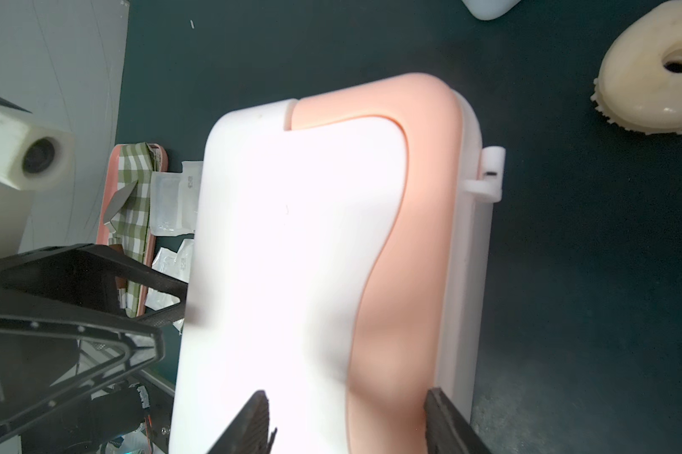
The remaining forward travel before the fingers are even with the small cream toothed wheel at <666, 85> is 12.4 centimetres.
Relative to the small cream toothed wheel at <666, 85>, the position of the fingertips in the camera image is lower.
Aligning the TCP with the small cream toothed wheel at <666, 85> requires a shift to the right.
